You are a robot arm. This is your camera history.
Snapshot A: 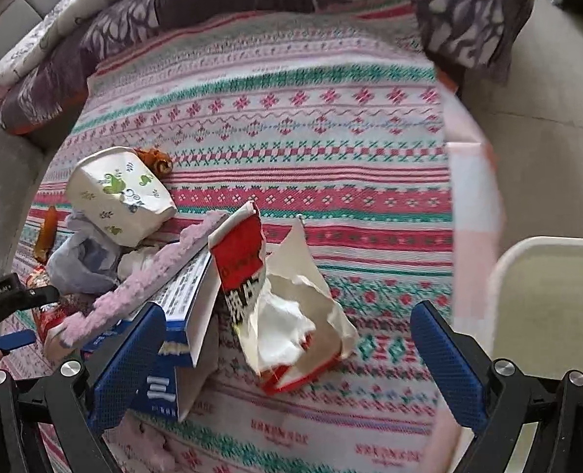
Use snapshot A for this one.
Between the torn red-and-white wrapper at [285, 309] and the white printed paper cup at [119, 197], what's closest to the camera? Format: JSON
{"estimate": "torn red-and-white wrapper"}
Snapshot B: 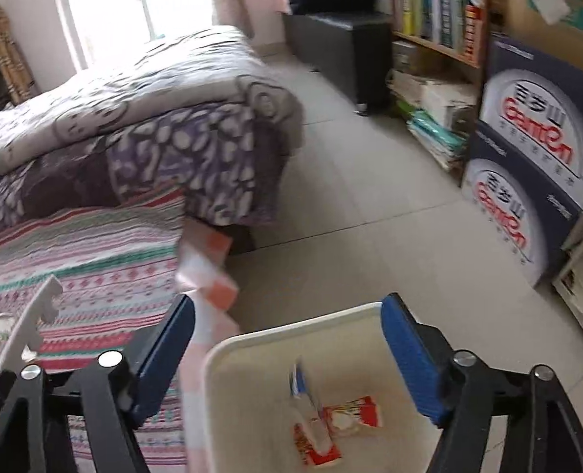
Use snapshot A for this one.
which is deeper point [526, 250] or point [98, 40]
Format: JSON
{"estimate": "point [98, 40]"}
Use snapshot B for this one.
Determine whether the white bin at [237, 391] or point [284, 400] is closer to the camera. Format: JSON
{"estimate": "white bin at [237, 391]"}
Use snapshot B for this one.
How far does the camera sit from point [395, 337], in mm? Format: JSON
{"estimate_mm": 99}
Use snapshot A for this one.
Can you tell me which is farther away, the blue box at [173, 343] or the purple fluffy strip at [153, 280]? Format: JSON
{"estimate": "purple fluffy strip"}
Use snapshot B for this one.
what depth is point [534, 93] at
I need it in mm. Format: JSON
{"estimate_mm": 401}
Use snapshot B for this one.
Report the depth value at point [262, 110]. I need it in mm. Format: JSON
{"estimate_mm": 553}
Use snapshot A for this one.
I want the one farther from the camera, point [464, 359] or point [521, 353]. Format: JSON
{"estimate": "point [521, 353]"}
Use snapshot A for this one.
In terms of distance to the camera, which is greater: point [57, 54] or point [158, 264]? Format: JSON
{"estimate": "point [57, 54]"}
